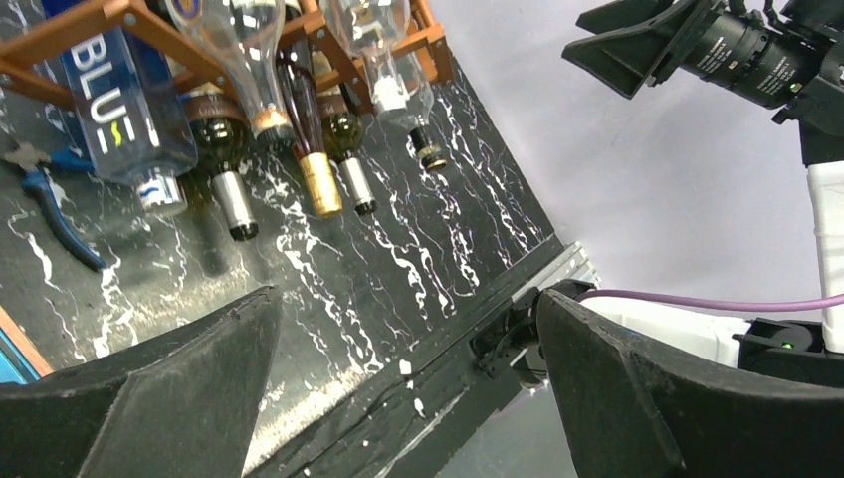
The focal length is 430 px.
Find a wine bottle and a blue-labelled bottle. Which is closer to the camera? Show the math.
Wine bottle: pixel (341, 121), depth ≈ 53.5 cm
Blue-labelled bottle: pixel (130, 114), depth ≈ 33.0 cm
Comparison: 33.0 < 53.5
Closer: blue-labelled bottle
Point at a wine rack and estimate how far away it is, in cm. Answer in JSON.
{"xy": [177, 47], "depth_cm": 33.9}
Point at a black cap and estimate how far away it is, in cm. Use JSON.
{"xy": [244, 233], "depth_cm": 43.8}
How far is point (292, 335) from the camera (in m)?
0.520
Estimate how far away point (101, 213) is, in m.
0.447
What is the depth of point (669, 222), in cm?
76.4
